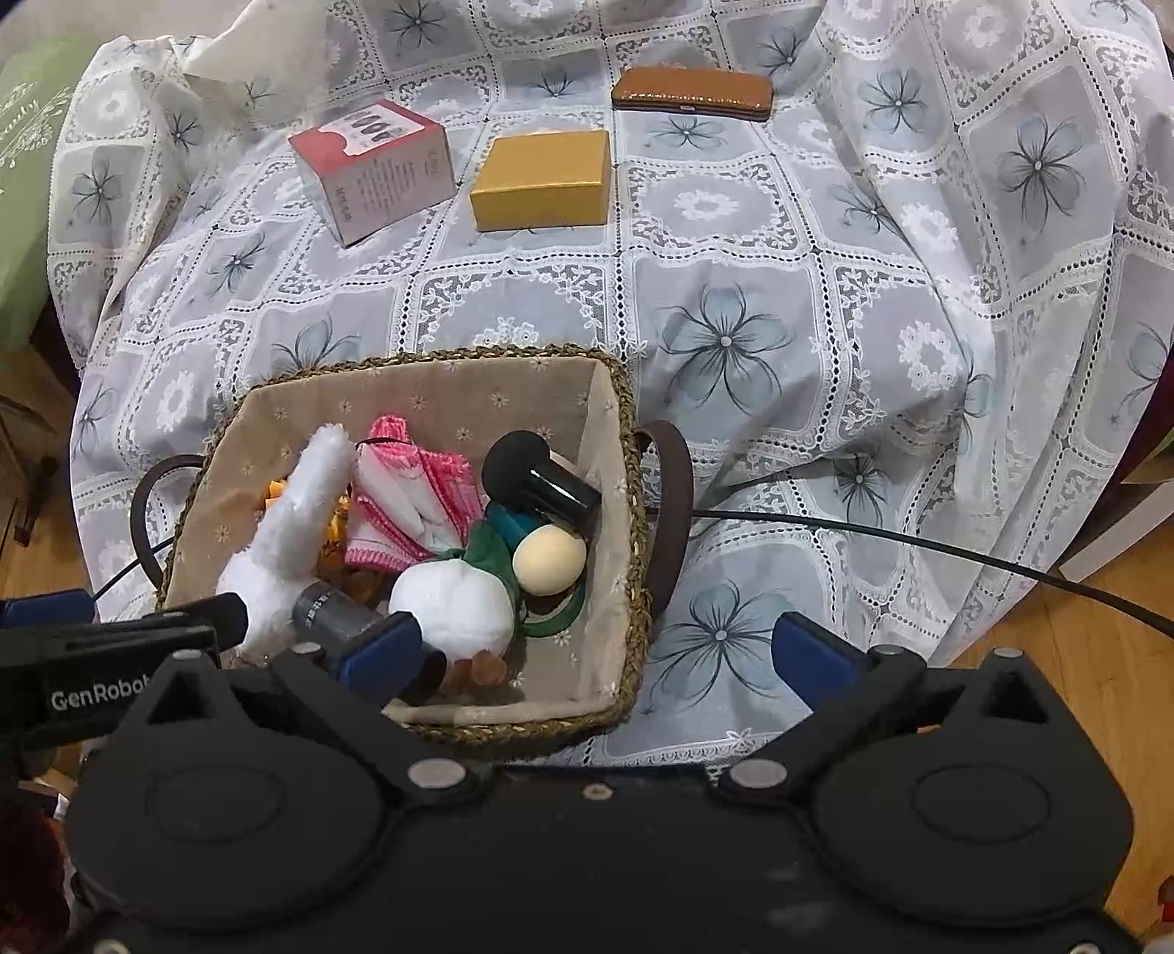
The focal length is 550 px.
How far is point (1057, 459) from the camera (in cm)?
23.5
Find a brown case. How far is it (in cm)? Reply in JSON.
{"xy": [646, 87], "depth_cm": 41.3}
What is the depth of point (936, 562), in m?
0.323
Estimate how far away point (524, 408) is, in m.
0.283
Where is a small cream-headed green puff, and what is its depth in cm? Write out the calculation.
Position in the image: (552, 558)
Endpoints: (532, 595), (564, 530)
Size in the image = sqrt((564 - 532)^2 + (595 - 530)^2) = 72 px
Physical size: about 3.3 cm
Distance from the camera = focal length * physical size / size in the image = 550 * 3.3 / 72 = 25.2 cm
